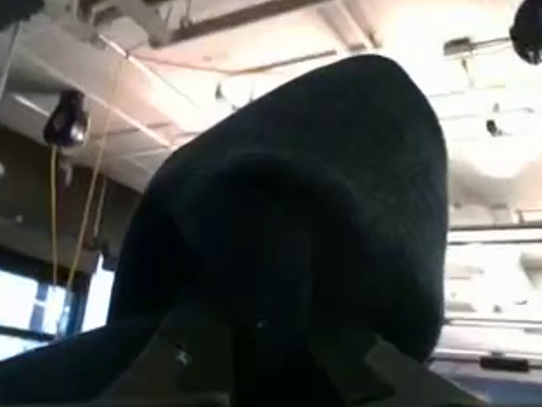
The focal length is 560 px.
<question>Tell me the distance between the camera and point column 255, row 238. Tell me briefly.</question>
<answer>That's 0.101 m.</answer>
<question>What's the depth to point column 411, row 272? Tell me briefly.</question>
<answer>Maybe 0.108 m.</answer>
<question>ok so point column 272, row 172 and point column 390, row 376, which one is further away from the camera in this shot
Tell me briefly.</question>
<answer>Point column 272, row 172 is the farther one.</answer>
<question>What distance separates point column 326, row 153 from the camera? Tell me briefly.</question>
<answer>It's about 0.103 m away.</answer>
